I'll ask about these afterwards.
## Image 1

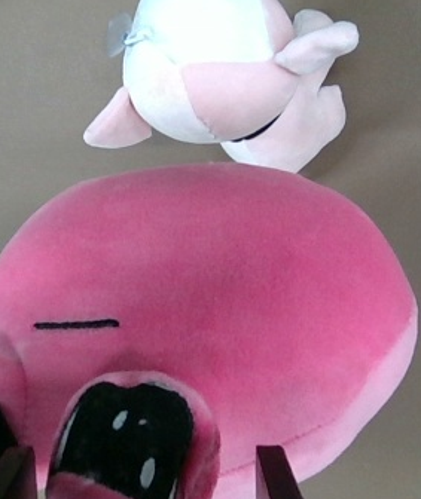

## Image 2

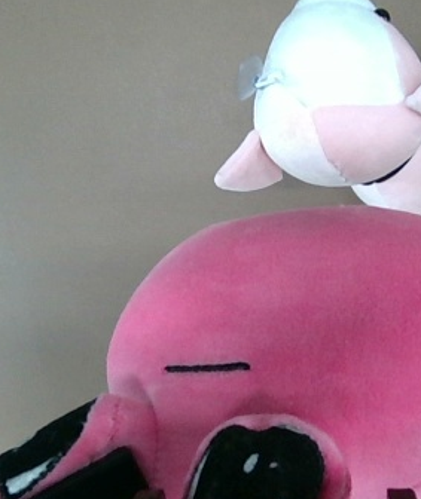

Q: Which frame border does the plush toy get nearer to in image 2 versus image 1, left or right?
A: right
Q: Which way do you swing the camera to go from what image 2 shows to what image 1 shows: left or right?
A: right
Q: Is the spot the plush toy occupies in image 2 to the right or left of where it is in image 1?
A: right
